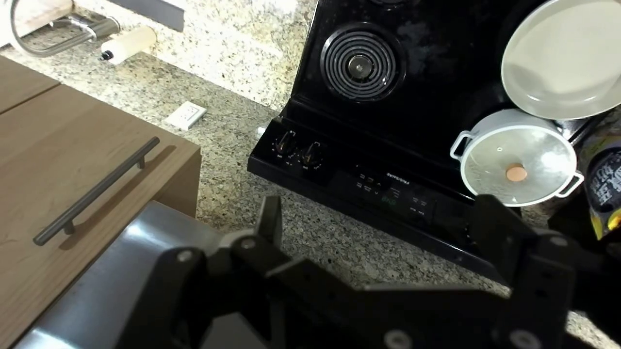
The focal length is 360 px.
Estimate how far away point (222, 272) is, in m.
0.111
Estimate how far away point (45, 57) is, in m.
0.981
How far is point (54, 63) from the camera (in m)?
1.037
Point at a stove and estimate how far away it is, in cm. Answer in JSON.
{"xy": [426, 72], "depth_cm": 93.2}
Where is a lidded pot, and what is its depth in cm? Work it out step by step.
Pixel: (518, 150)
Edges: (492, 113), (537, 203)
Size in the image = √((537 - 492)² + (203 - 113)²) = 101 px
Physical size ≈ 25.3 cm
Distance = focal length × physical size / size in the image = 360 × 25.3 / 101 = 90.2 cm
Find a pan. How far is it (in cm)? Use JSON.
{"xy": [564, 60], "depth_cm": 80.6}
